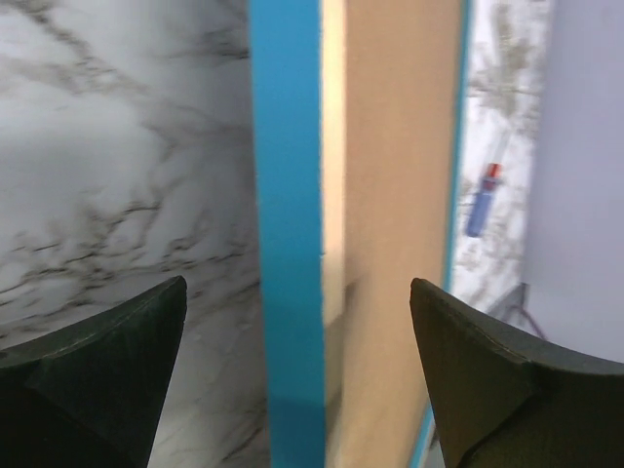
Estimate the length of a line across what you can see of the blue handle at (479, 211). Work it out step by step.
Actual size ≈ 6.5 cm
Edges: (472, 237), (486, 189)
Apparent size = √((486 - 472)² + (237 - 189)²) = 50 px
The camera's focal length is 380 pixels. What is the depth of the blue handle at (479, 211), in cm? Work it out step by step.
Distance = focal length × actual size / apparent size = 380 × 6.5 / 50 = 49.4 cm
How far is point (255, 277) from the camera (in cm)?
21.9
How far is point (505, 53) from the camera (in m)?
0.49
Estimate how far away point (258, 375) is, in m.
0.23
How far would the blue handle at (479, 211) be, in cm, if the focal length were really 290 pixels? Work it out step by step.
Distance = focal length × actual size / apparent size = 290 × 6.5 / 50 = 37.7 cm
